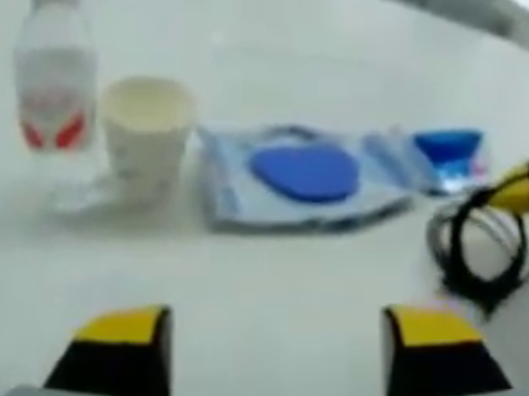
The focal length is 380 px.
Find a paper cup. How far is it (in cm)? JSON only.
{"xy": [146, 109], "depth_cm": 24.8}
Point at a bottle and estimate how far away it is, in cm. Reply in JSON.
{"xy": [55, 59], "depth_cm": 17.6}
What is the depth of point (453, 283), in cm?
29.0
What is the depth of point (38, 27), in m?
0.167
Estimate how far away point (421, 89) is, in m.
0.628
